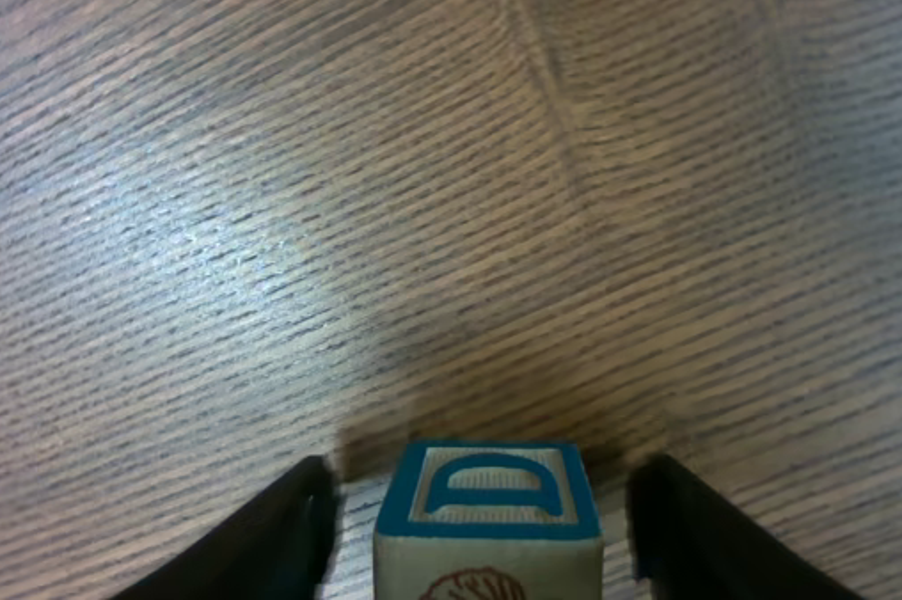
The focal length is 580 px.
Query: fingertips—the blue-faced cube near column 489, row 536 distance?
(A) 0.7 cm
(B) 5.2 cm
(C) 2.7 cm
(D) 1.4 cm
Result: C
